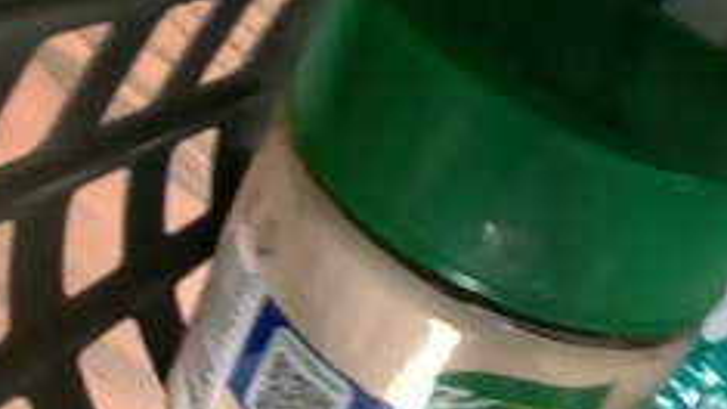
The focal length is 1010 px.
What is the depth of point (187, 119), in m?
0.158
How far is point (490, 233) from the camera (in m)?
0.108
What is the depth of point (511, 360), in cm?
11.5
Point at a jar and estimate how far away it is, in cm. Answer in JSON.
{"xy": [524, 162], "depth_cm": 10.5}
